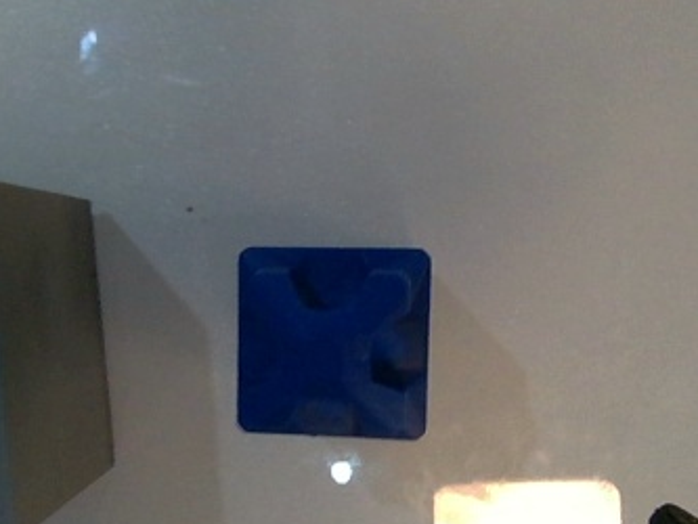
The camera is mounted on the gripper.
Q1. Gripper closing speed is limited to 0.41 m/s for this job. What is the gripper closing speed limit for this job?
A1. The limit is 0.41 m/s.

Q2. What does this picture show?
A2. A square blue block with recesses in its top sits on a pale, shiny surface, with a dark grey-brown object at the left edge and a brightly lit patch at the bottom.

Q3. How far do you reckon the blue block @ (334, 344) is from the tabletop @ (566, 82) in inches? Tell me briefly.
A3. A straight line from the blue block @ (334, 344) to the tabletop @ (566, 82) would be 4.9 in long.

